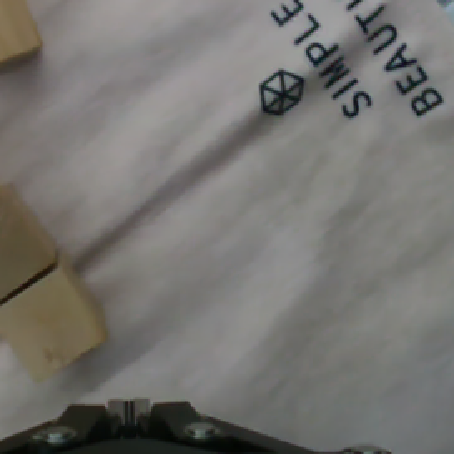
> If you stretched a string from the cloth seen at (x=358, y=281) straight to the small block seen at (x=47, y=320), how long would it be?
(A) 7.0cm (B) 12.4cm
B
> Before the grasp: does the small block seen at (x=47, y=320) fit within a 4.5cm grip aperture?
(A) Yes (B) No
A
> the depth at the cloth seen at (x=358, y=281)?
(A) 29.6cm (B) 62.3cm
A
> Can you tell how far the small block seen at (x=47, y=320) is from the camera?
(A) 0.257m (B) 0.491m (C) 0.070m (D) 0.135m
A
